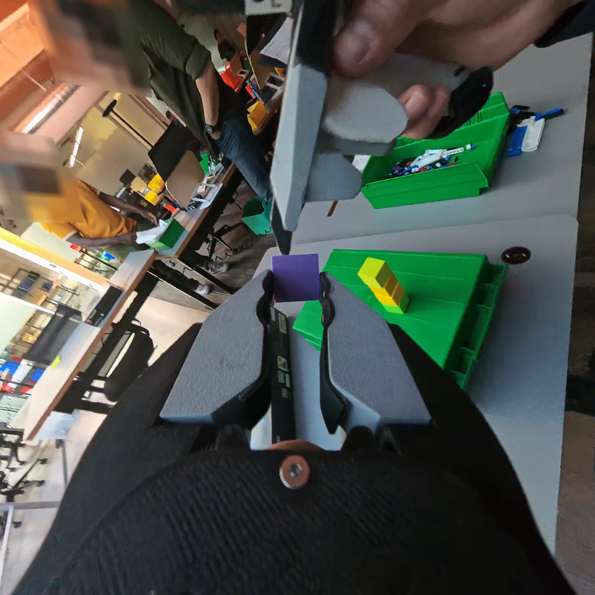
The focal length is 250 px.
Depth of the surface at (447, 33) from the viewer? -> 0.12 metres.
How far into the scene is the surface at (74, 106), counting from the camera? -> 4.99 metres.
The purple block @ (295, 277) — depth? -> 0.13 metres.
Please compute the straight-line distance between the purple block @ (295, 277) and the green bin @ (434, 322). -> 0.26 metres.
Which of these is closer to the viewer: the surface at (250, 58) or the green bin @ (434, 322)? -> The green bin @ (434, 322).
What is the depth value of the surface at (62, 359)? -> 1.75 metres.
